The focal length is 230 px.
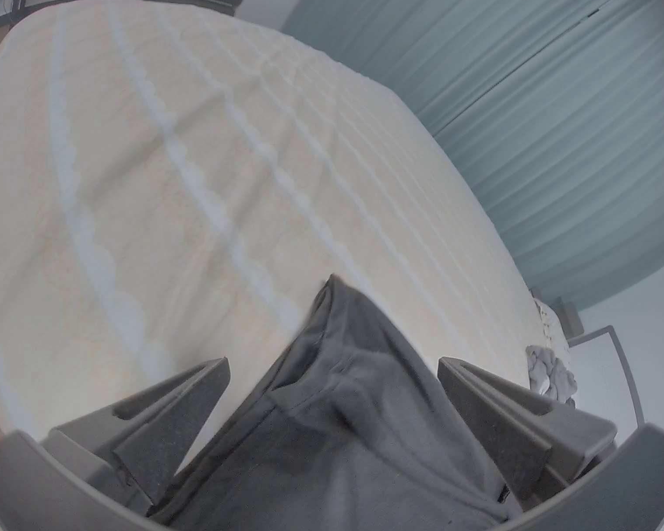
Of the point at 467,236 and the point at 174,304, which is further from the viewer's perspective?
the point at 467,236

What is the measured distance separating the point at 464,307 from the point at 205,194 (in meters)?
0.363

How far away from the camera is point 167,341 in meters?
0.093

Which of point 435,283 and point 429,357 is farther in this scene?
point 435,283

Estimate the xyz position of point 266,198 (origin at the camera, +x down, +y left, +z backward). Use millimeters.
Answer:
(-52, 52, -170)

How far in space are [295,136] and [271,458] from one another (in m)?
0.274

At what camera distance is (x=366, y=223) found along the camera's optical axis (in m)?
0.243

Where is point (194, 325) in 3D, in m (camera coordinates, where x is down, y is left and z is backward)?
(0.031, 0.070, -0.104)

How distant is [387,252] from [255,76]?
0.280m

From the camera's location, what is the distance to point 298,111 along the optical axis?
252mm

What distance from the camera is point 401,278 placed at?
0.242 m

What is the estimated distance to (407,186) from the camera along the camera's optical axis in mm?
379

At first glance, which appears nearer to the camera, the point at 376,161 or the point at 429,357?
the point at 429,357

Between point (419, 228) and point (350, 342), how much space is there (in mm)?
238

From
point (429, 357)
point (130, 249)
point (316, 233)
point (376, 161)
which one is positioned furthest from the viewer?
point (376, 161)

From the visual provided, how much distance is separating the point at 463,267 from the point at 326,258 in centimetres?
32.4

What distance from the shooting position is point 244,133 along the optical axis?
7.05 inches

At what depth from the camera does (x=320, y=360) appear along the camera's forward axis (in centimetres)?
13.6

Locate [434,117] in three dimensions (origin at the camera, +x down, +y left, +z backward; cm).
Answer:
(-92.8, -65.0, -118.8)

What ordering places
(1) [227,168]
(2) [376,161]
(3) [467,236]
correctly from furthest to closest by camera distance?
(3) [467,236] → (2) [376,161] → (1) [227,168]

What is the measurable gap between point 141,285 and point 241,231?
0.231 ft

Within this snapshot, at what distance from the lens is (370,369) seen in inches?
6.07

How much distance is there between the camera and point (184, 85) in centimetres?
14.9
